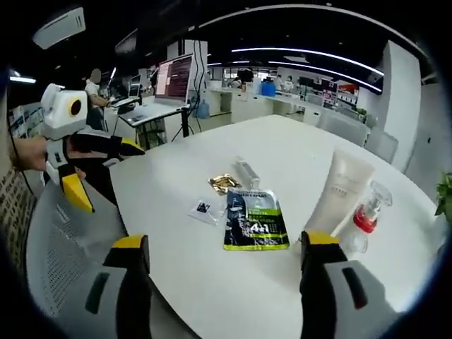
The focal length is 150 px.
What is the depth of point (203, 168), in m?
0.43
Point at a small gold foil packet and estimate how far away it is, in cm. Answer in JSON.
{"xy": [220, 183], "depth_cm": 37.3}
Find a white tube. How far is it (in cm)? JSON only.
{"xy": [349, 176], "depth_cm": 12.3}
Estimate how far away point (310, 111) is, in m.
1.86
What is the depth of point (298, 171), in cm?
42.3
